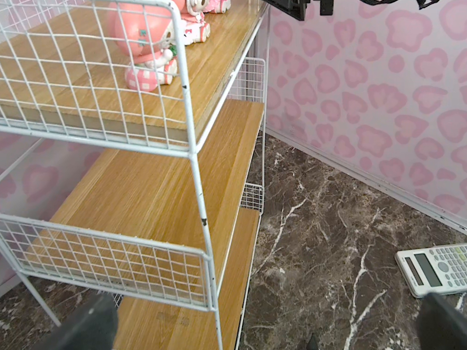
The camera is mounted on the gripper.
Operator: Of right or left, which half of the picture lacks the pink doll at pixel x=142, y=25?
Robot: right
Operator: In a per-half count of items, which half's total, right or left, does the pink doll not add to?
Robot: right
